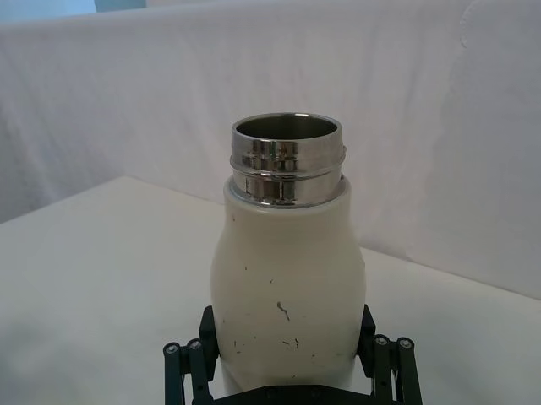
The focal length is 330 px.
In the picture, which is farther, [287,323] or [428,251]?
[428,251]

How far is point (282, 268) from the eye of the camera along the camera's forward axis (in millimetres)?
120

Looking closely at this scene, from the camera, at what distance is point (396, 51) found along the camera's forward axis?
34.5cm

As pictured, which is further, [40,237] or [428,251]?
[40,237]

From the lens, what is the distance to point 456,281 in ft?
1.275

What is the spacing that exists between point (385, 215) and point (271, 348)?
33.6 centimetres

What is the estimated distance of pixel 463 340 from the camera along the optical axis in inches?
12.31

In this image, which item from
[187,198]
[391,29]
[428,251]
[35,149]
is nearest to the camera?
[391,29]

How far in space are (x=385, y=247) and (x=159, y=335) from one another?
30.2 cm

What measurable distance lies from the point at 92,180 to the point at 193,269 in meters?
0.538

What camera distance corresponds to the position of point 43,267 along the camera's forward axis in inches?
18.21

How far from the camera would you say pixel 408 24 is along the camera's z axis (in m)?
0.331

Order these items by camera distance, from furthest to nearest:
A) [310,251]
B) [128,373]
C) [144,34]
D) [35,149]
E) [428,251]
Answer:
1. [35,149]
2. [144,34]
3. [428,251]
4. [128,373]
5. [310,251]

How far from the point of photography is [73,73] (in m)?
0.681

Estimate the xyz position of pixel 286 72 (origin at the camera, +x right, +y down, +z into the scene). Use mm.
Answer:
(18, -173, 424)

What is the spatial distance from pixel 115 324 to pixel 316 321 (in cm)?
30.8

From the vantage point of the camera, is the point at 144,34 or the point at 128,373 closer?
the point at 128,373

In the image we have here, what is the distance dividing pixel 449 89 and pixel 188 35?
365 mm

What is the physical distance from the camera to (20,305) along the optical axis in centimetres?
39.2

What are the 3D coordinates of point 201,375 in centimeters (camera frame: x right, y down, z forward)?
(-3.0, 7.0, 13.8)

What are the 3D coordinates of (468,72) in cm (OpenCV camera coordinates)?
(18.9, -13.1, 31.8)

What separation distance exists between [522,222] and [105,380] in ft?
1.429

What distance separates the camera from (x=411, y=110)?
36.0cm
